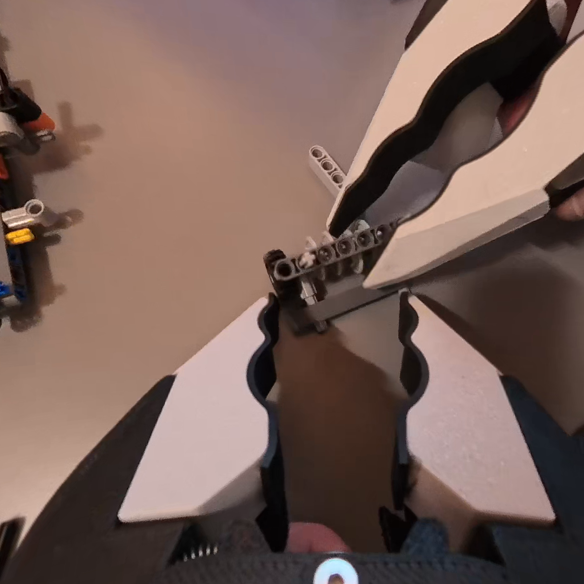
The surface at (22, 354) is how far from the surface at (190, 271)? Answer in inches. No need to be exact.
~3 inches.
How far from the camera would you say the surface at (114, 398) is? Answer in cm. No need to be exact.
~14 centimeters.
